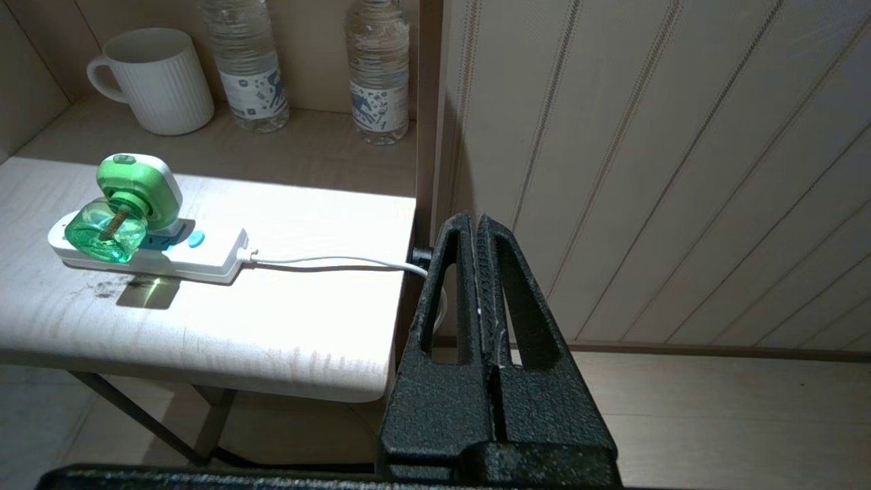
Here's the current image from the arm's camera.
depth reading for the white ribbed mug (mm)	471
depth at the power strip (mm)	373
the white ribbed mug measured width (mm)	113
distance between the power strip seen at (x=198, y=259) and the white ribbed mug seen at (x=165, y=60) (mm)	249
